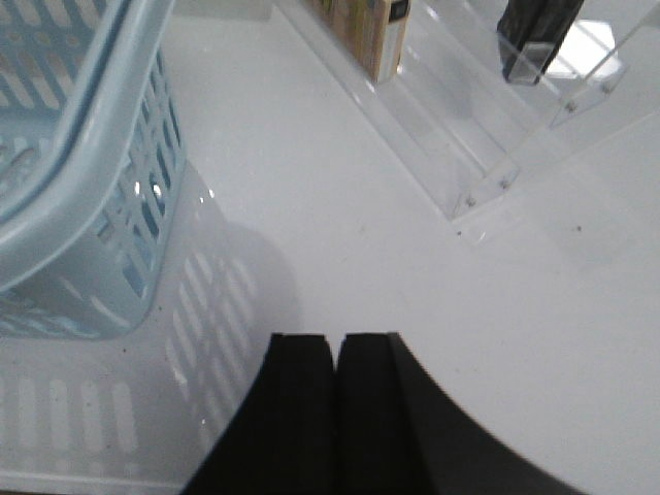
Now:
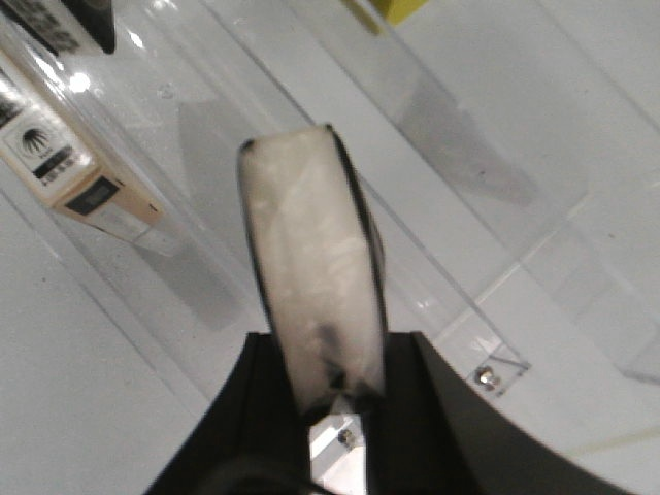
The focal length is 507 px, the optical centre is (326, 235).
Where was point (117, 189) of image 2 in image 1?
[407, 10]
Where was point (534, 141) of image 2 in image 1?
[630, 75]
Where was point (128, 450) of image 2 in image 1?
[360, 183]
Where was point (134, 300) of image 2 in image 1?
[374, 112]
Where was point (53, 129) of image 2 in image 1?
out of view
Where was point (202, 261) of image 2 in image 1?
[415, 100]
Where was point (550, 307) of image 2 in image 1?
[641, 160]
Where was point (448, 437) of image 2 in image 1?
on the gripper
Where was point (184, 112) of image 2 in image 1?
[414, 32]
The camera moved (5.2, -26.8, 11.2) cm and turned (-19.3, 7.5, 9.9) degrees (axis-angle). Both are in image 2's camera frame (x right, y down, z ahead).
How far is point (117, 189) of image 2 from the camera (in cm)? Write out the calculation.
Match in image 1: (407, 10)
Lens distortion: small
With the camera's turn undone = (407, 10) rotated by (19.3, -7.5, -9.9) degrees = (285, -246)
Shift in y = -246 - 189 = -435 px
Pixels from centre = -246 - 235 = -481 px
Depth = (focal length * move down - pixels from centre * move ahead) / shift = (507 * (-26.8) - (-481) * 11.2) / (-435) = (-13587.6 - (-5387.2)) / (-435) = -8200.4 / (-435) = 18.9 cm
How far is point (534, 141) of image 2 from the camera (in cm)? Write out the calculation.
Match in image 1: (630, 75)
Lens distortion: small
With the camera's turn undone = (630, 75) rotated by (19.3, -7.5, -9.9) degrees = (545, -178)
Shift in y = -178 - 141 = -319 px
Pixels from centre = -178 - 235 = -413 px
Depth = (focal length * move down - pixels from centre * move ahead) / shift = (507 * (-26.8) - (-413) * 11.2) / (-319) = (-13587.6 - (-4625.6)) / (-319) = -8962 / (-319) = 28.1 cm
